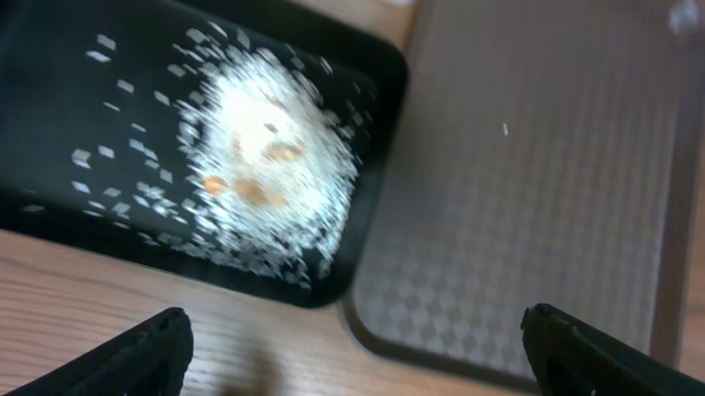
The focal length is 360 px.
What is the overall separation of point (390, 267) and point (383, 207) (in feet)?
0.148

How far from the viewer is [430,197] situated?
27.9cm

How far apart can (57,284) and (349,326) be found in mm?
185

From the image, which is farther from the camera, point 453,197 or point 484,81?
point 484,81

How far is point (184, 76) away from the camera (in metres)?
0.247

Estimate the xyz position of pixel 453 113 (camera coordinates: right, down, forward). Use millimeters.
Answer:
(80, -70, 293)

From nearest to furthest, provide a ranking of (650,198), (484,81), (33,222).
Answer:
1. (33,222)
2. (484,81)
3. (650,198)

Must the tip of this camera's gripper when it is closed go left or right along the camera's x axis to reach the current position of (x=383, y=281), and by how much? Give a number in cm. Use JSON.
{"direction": "right", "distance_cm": 2.2}

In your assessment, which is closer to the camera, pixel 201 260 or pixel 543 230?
pixel 201 260

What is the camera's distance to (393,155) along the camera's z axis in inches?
10.88

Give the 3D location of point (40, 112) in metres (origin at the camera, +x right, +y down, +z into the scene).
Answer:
(-0.200, -0.055, 0.224)

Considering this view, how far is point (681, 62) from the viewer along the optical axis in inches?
14.23

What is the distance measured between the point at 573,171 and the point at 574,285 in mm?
99

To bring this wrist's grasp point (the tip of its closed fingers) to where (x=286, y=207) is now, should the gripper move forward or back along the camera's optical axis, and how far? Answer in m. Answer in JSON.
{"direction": "forward", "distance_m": 0.154}

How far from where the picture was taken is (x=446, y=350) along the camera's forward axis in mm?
266

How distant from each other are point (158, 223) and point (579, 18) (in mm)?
407

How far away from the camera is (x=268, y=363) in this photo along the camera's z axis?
0.240m

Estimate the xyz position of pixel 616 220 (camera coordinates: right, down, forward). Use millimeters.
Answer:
(234, 20, 318)

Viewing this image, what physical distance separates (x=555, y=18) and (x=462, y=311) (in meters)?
0.284

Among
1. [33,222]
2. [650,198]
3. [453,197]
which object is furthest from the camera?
[650,198]

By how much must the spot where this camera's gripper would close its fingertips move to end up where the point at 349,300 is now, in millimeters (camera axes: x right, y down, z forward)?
(-3, 39, 159)

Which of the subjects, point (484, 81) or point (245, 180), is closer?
point (245, 180)

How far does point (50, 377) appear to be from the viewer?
2.33 inches

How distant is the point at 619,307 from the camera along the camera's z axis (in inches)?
12.06

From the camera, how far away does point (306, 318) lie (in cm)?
24.9

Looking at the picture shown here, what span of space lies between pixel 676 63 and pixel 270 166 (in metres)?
0.418

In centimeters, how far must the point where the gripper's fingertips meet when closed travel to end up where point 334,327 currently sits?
16.8
